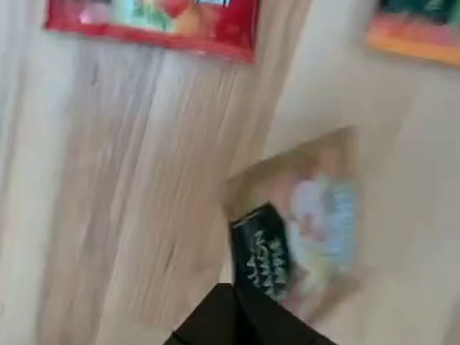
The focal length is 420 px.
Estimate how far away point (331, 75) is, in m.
0.15
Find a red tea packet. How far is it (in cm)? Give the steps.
Location: (204, 23)
Edge pixels: (47, 27), (255, 27)
Apparent size = 255 - 47 = 208 px
True size: about 7.7 cm
Distance = focal length * true size / apparent size = 420 * 7.7 / 208 = 15.5 cm
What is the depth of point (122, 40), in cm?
15.6
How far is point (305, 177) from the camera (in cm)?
16.6
